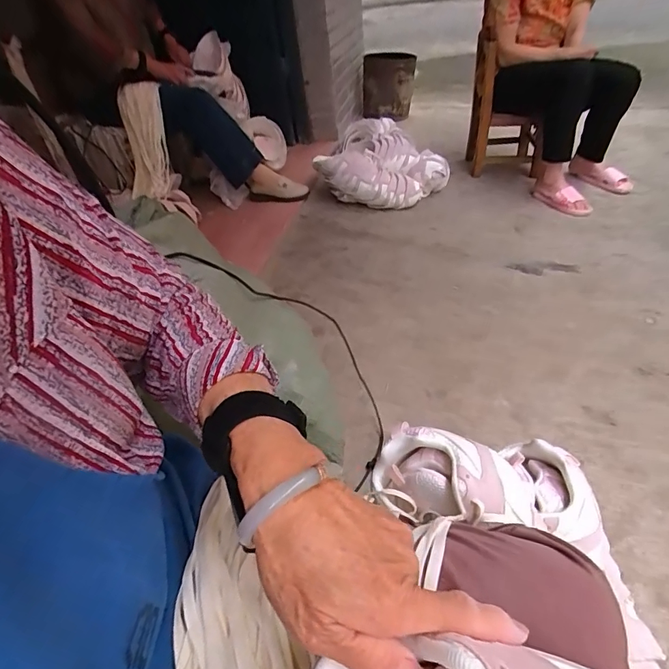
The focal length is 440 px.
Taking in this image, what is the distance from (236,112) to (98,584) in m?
1.853

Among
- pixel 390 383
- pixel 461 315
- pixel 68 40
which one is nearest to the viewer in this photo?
pixel 390 383

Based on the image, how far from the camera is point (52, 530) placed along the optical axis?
199 millimetres

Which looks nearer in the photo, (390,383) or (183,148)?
(390,383)

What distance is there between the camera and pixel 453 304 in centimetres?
121.1

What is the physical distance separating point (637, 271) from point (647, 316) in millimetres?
224

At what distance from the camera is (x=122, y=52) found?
149.7cm

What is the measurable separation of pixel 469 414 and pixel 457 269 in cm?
53.1

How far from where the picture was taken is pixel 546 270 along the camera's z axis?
132.0cm

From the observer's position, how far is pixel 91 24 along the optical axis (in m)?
1.439

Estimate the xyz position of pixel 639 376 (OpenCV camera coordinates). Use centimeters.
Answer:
(70.5, 9.7, 100.8)

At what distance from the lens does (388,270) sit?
1.342 meters

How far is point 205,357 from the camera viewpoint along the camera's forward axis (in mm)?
286

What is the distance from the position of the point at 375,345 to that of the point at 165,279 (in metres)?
0.840

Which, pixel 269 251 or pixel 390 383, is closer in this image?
pixel 390 383

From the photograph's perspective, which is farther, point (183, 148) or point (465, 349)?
point (183, 148)

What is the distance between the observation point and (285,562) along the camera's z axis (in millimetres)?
213

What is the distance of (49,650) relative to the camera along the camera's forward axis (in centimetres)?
19.3

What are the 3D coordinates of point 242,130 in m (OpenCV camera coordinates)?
(-0.378, -0.839, 1.794)

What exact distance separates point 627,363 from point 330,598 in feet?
3.559

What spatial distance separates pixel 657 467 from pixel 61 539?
0.993 meters

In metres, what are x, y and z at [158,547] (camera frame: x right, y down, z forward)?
(-0.109, 0.131, 0.268)

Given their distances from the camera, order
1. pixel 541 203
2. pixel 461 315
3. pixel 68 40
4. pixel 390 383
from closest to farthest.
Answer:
1. pixel 390 383
2. pixel 461 315
3. pixel 68 40
4. pixel 541 203
